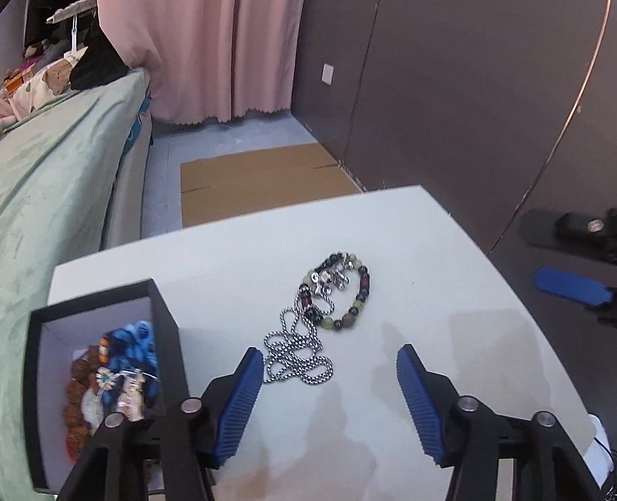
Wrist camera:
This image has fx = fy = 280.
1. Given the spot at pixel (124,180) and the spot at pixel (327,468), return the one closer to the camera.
spot at pixel (327,468)
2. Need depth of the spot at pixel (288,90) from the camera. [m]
1.449
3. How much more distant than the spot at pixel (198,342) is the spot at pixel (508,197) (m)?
0.337
